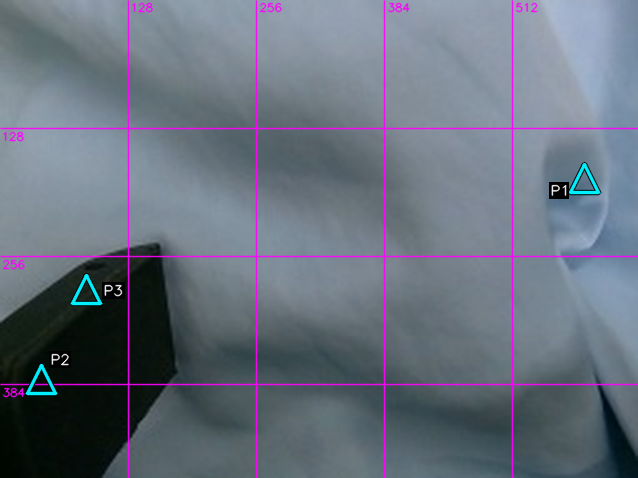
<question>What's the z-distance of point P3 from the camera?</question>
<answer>0.078 m</answer>
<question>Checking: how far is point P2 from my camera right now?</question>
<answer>0.064 m</answer>
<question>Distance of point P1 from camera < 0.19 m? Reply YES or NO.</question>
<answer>YES</answer>
